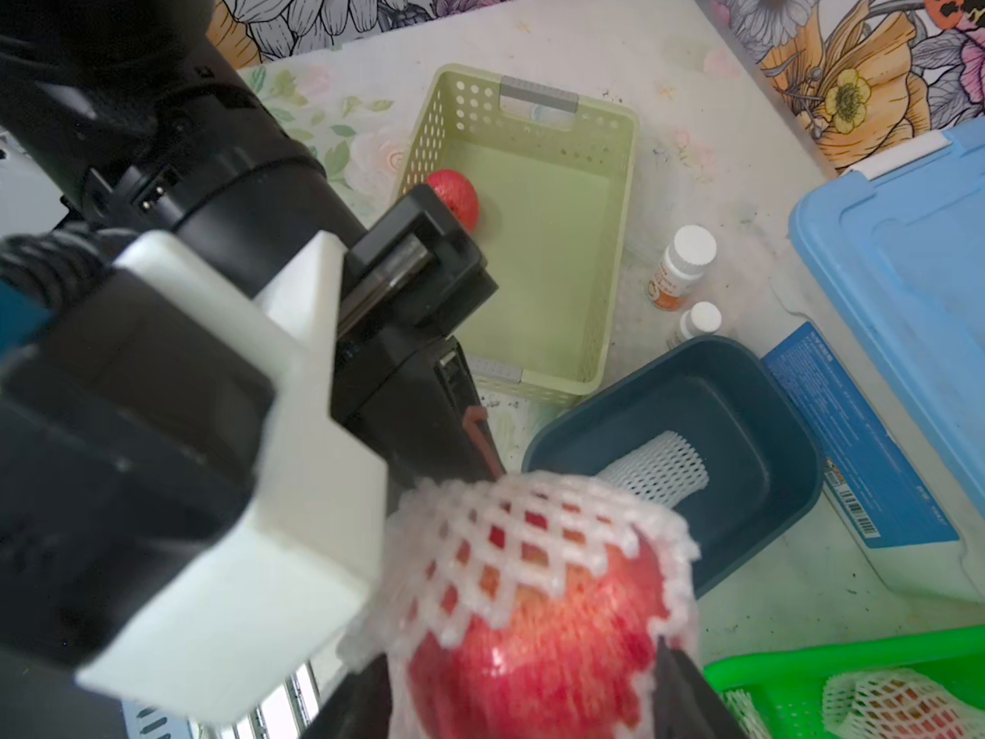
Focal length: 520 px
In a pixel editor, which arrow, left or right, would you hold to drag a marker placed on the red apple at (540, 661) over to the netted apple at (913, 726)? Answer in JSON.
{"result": "right"}
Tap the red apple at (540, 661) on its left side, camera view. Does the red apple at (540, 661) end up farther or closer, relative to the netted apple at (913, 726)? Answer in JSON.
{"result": "closer"}
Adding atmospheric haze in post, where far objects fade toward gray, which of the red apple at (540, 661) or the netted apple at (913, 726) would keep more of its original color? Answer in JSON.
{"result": "the red apple"}
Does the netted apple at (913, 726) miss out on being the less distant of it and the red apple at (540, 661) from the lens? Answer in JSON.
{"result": "yes"}
